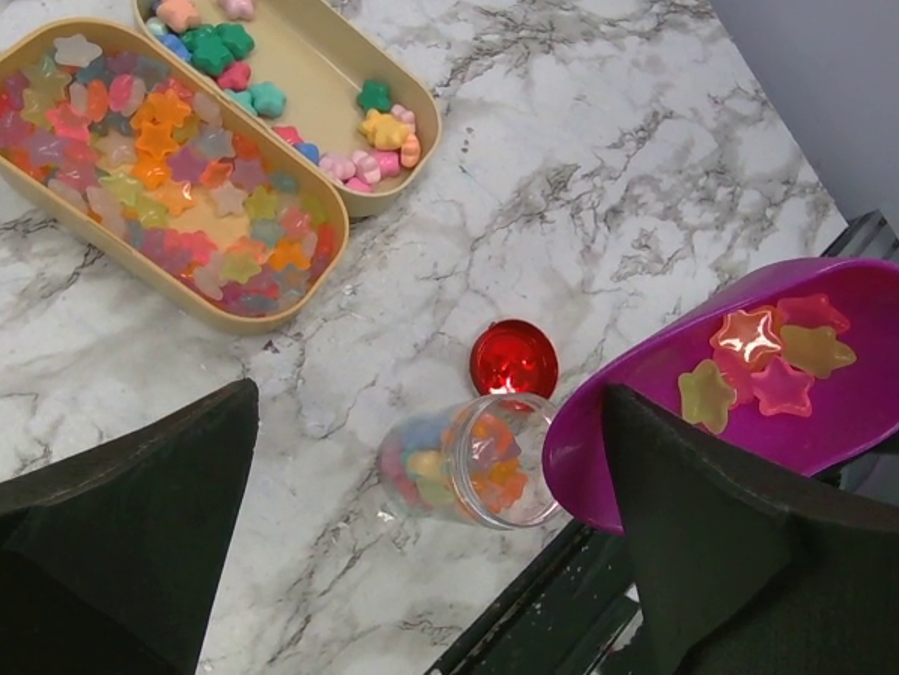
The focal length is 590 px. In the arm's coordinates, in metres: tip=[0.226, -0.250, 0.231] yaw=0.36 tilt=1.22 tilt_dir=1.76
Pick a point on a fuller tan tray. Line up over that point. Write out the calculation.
Fuller tan tray: at (113, 36)
Spot straight below the gripper: (286, 458)
Error right in the image ≈ -0.118 m
Error up in the image ≈ 0.213 m
Image right, in the arm's axes = (cos(yaw), sin(yaw)) = (cos(0.36), sin(0.36)) = (0.936, 0.352)
Image up, in the arm's axes = (-sin(yaw), cos(yaw)) = (-0.352, 0.936)
Move = error right · image right + error up · image up = -0.118 · (0.936, 0.352) + 0.213 · (-0.352, 0.936) = (-0.185, 0.158) m
Target = tip + move = (0.226, -0.250) + (-0.185, 0.158) = (0.041, -0.092) m
Distance to move = √((-0.185)² + 0.158²) = 0.243 m
Lined up already (within 0.02 m)? 0.243 ≥ 0.02, so no
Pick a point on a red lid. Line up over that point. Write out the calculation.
Red lid: at (514, 358)
Spot straight below the gripper: (286, 458)
Error right in the image ≈ 0.149 m
Error up in the image ≈ 0.073 m
Image right, in the arm's axes = (cos(yaw), sin(yaw)) = (cos(0.36), sin(0.36)) = (0.936, 0.352)
Image up, in the arm's axes = (-sin(yaw), cos(yaw)) = (-0.352, 0.936)
Move = error right · image right + error up · image up = 0.149 · (0.936, 0.352) + 0.073 · (-0.352, 0.936) = (0.114, 0.121) m
Target = tip + move = (0.226, -0.250) + (0.114, 0.121) = (0.340, -0.129) m
Distance to move = √(0.114² + 0.121²) = 0.166 m
Lined up already (within 0.02 m)? 0.166 ≥ 0.02, so no
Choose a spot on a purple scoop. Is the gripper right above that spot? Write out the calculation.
Purple scoop: at (875, 396)
Spot straight below the gripper: (286, 458)
Error right in the image ≈ 0.125 m
Error up in the image ≈ 0.003 m
Image right, in the arm's axes = (cos(yaw), sin(yaw)) = (cos(0.36), sin(0.36)) = (0.936, 0.352)
Image up, in the arm's axes = (-sin(yaw), cos(yaw)) = (-0.352, 0.936)
Move = error right · image right + error up · image up = 0.125 · (0.936, 0.352) + 0.003 · (-0.352, 0.936) = (0.116, 0.047) m
Target = tip + move = (0.226, -0.250) + (0.116, 0.047) = (0.342, -0.203) m
Distance to move = √(0.116² + 0.047²) = 0.125 m
Lined up (within 0.02 m)? 0.125 ≥ 0.02, so no
